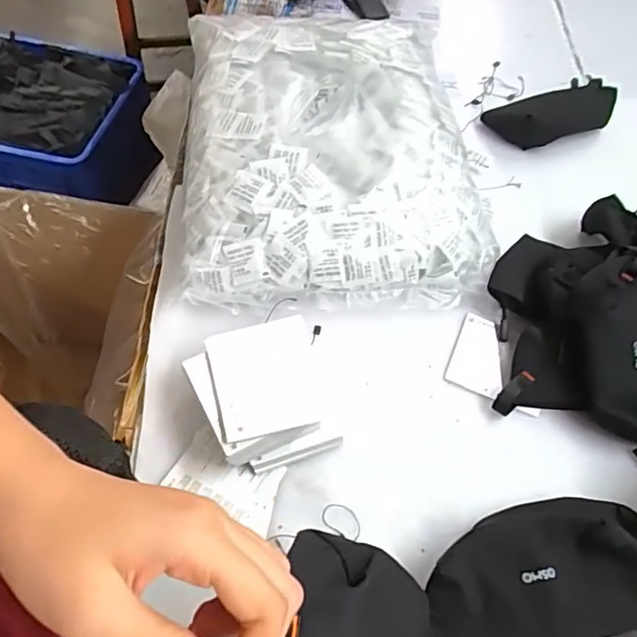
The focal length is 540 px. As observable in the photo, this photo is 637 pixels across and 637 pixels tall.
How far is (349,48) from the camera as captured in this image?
0.698m

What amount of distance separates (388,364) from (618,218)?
327 millimetres

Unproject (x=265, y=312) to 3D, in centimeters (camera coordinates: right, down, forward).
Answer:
(-5.6, -0.6, 57.2)

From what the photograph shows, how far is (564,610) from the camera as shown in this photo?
42.8 centimetres

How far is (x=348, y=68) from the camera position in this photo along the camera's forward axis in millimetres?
683

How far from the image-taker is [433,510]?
1.679 ft

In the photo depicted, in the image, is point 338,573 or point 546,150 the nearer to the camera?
point 338,573

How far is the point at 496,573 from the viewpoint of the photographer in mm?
443

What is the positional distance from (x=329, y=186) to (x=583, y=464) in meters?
0.390

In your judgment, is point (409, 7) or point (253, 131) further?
point (409, 7)

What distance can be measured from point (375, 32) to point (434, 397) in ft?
1.641

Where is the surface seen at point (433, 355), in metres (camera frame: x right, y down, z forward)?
(0.124, 0.040, 0.587)

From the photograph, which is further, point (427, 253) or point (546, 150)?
point (546, 150)

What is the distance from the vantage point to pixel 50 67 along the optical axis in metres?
1.503

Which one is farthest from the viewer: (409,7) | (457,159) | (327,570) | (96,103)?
(96,103)

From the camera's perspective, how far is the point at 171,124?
125.2cm

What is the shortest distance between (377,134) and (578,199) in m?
0.329

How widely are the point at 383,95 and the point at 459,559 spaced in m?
0.527

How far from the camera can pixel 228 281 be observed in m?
0.566

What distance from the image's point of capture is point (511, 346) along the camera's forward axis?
61.1cm

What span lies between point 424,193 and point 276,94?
21.3 cm

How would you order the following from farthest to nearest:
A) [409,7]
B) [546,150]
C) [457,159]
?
[409,7] > [546,150] > [457,159]

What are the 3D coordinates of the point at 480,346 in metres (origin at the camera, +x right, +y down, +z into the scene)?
(0.180, 0.031, 0.600)
